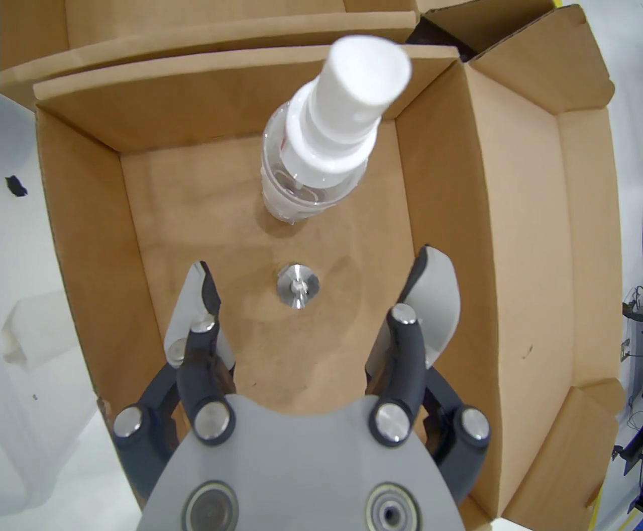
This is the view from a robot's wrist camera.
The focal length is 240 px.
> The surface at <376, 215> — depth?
19.0 cm.
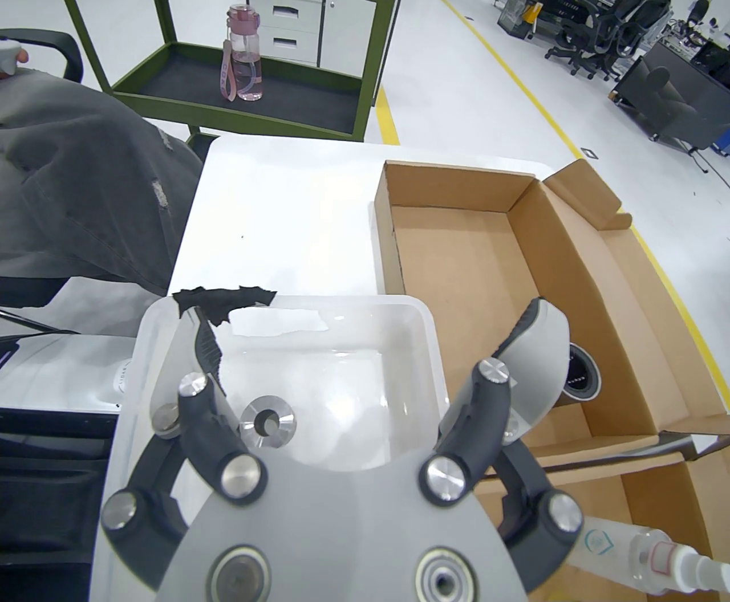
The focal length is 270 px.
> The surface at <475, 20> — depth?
303.3 cm.
